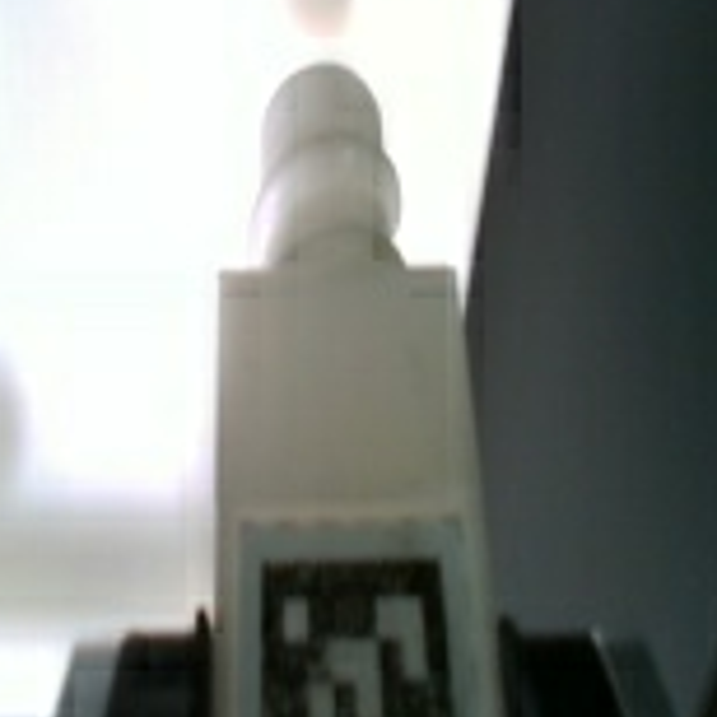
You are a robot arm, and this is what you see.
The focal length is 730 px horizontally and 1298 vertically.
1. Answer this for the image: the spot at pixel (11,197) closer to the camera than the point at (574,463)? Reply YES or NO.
YES
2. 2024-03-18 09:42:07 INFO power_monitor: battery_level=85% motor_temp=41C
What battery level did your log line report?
The log reported a battery level of 85%.
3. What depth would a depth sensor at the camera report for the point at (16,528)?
roughly 237mm
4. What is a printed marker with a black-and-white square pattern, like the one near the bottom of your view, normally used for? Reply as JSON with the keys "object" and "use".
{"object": "black-and-white square-patterned marker", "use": "letting a camera identify or locate something"}
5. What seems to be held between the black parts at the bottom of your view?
A pale block with a rounded top
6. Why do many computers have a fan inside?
The fan moves air over hot parts, such as the processor, to keep them from overheating.
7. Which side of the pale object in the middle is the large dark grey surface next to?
Its right side
